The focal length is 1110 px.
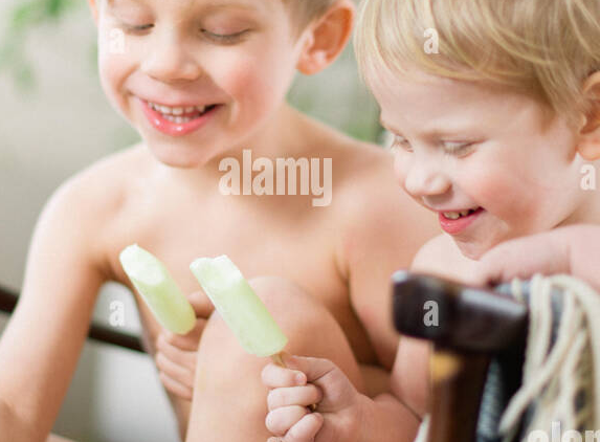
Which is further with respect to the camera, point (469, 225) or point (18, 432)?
point (18, 432)

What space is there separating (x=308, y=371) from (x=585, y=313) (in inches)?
9.2

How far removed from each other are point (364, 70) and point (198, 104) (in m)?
0.16

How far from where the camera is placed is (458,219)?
0.73 m

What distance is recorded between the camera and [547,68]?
0.68 m

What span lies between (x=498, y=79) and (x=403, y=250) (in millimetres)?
245

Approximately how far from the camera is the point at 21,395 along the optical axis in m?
0.90

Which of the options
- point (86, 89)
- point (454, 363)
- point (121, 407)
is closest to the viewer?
point (454, 363)

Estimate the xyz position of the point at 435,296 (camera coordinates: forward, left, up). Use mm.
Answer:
(532, -65, -36)

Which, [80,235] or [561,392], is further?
[80,235]

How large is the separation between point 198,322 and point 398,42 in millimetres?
345

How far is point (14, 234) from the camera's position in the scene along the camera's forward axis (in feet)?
7.40

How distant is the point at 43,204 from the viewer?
7.45 feet

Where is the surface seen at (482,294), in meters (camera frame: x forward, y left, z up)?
(0.55, -0.09, -0.04)

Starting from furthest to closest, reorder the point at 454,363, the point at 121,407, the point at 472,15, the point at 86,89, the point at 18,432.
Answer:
the point at 86,89, the point at 121,407, the point at 18,432, the point at 472,15, the point at 454,363

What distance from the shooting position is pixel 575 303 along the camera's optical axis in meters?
0.58

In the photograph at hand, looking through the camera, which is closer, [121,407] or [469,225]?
[469,225]

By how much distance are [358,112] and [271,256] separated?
1091mm

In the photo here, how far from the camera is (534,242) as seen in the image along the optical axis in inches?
25.5

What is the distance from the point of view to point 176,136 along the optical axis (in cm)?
87

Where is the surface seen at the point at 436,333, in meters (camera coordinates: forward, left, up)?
(0.54, -0.07, -0.05)

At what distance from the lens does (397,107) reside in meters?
0.72

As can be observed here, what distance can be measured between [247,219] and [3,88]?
1.44 metres
